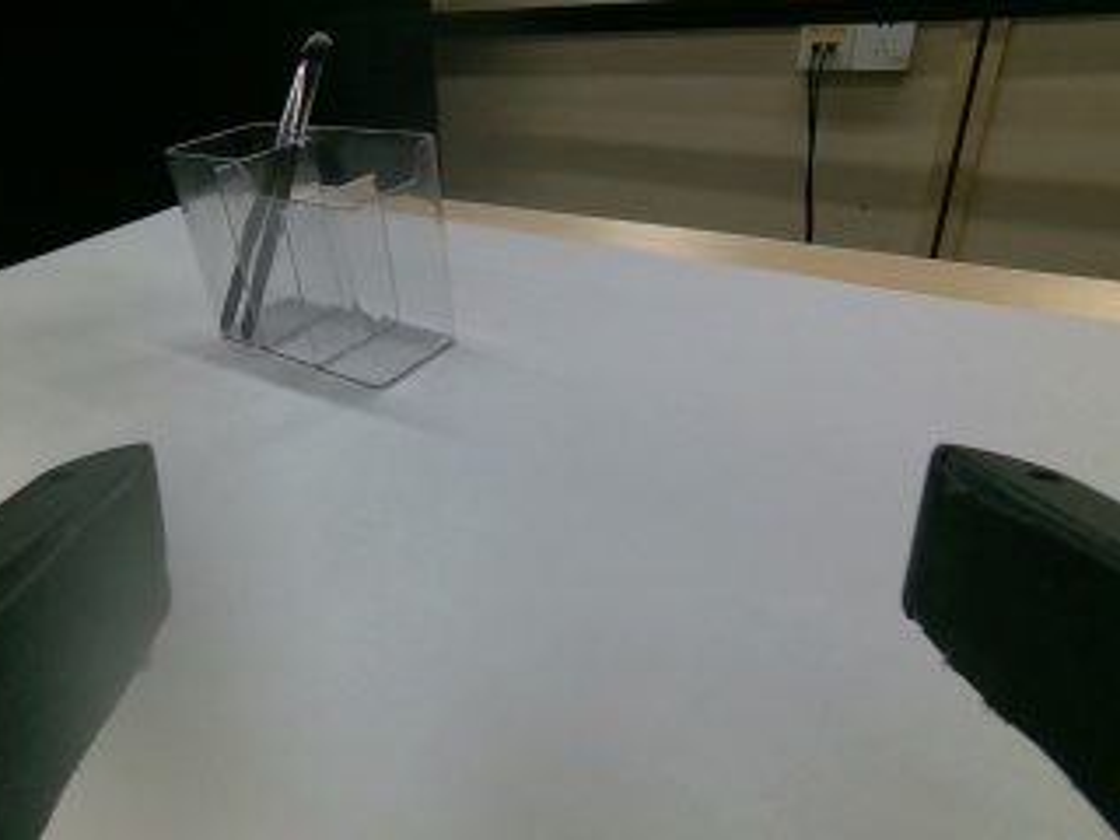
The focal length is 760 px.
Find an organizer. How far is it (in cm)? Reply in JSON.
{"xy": [337, 264], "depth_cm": 32.0}
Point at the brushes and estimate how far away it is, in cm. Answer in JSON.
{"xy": [281, 173], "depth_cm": 36.8}
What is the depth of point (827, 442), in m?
0.277
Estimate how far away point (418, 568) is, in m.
0.246
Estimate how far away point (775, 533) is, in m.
0.241
